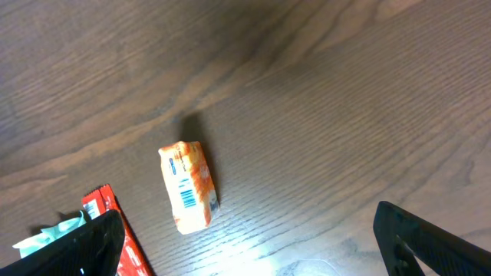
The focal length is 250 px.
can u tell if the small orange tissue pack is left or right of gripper left
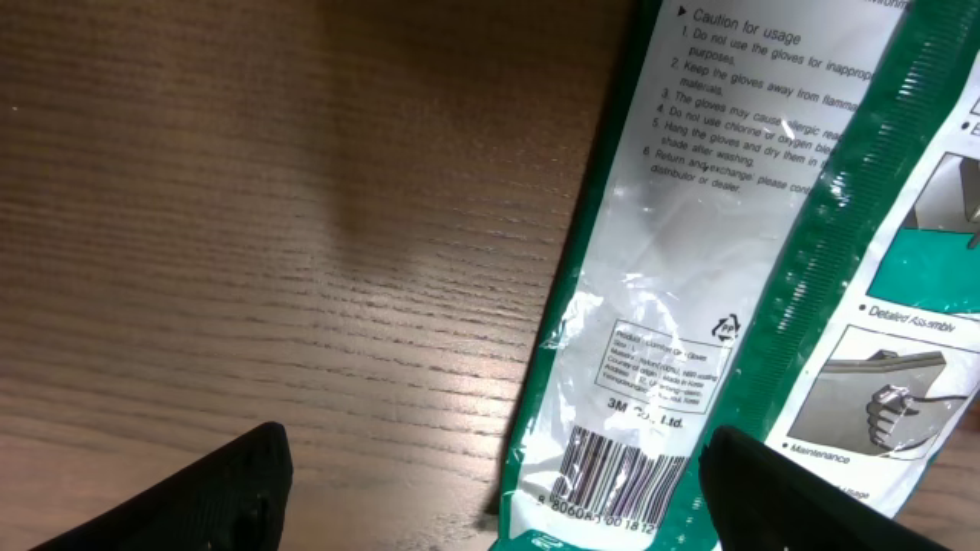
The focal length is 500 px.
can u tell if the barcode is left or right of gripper right
